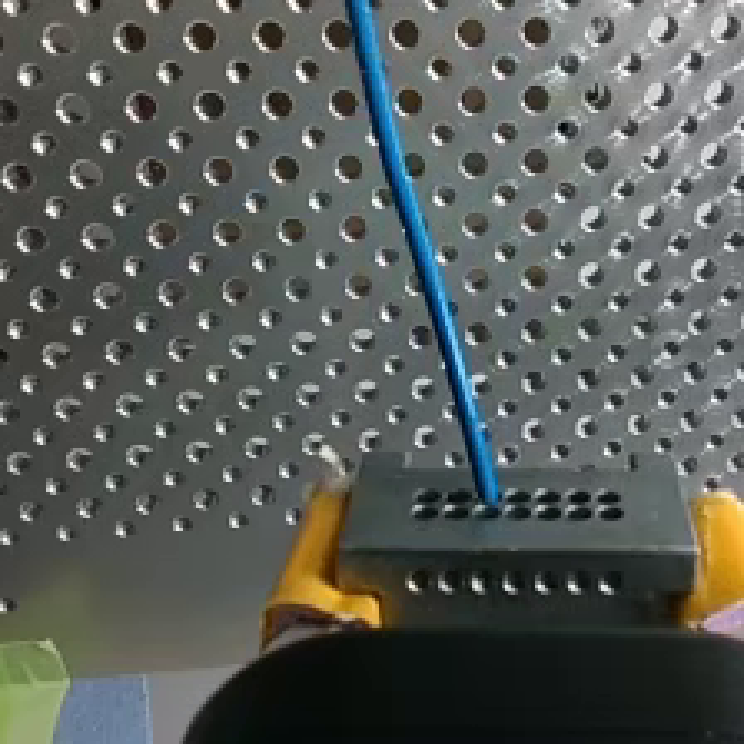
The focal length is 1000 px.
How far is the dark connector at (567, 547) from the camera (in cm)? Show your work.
Real size ≈ 4.2 cm
Edges: (341, 539), (693, 552)
Size in the image = √((693 - 341)² + (552 - 539)²) = 352 px
Depth = focal length · real size / size in the image = 1000 · 4.2 / 352 = 11.9 cm
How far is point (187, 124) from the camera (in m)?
0.308
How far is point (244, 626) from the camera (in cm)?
39.2
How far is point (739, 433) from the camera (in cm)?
38.3
